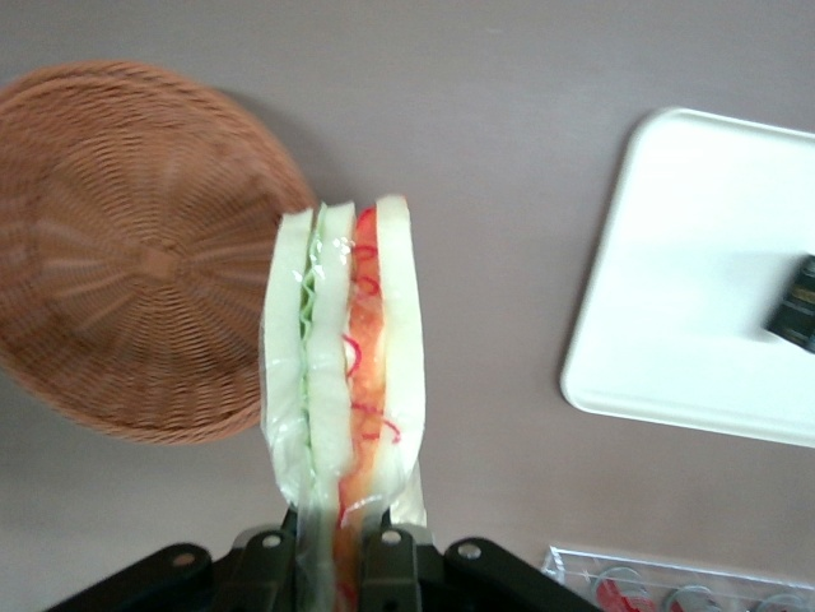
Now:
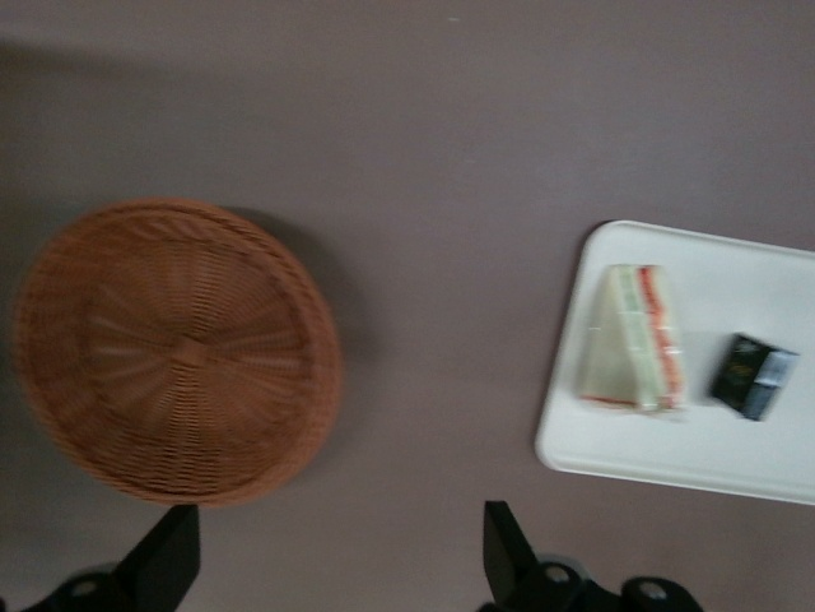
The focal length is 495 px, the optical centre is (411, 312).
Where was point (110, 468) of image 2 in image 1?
[69, 398]
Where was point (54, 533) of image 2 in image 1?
[18, 471]
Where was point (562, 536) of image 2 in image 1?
[584, 484]
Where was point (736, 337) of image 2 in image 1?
[805, 258]
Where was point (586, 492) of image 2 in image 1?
[614, 437]
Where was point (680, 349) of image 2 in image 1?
[735, 272]
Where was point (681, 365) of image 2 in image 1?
[734, 291]
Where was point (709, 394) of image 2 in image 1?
[766, 326]
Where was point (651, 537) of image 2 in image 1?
[684, 487]
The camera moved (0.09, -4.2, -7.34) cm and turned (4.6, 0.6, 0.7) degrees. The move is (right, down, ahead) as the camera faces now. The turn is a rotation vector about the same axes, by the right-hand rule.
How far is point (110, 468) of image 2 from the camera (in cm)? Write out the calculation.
Match in image 1: (69, 398)
Lens distortion: small
Without the rotation = (69, 398) rotated by (-4.6, -0.6, -0.7) degrees = (56, 445)
Parallax in x = 56 − 110 = -54 px
Pixels from centre = 56 − 411 = -355 px
Depth = (focal length × move right − pixels from centre × move ahead) / parallax = (495 × 0.09 − (-355) × (-7.34)) / (-54) = (44.55 − 2605.7) / (-54) = -2561.15 / (-54) = 47.4 cm
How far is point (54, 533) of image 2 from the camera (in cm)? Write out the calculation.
Match in image 1: (18, 471)
Lens distortion: small
Without the rotation = (18, 471) rotated by (-4.6, -0.6, -0.7) degrees = (0, 523)
Parallax in x = 0 − 54 = -54 px
Pixels from centre = 0 − 411 = -411 px
Depth = (focal length × move right − pixels from centre × move ahead) / parallax = (495 × 0.09 − (-411) × (-7.34)) / (-54) = (44.55 − 3016.74) / (-54) = -2972.19 / (-54) = 55.0 cm
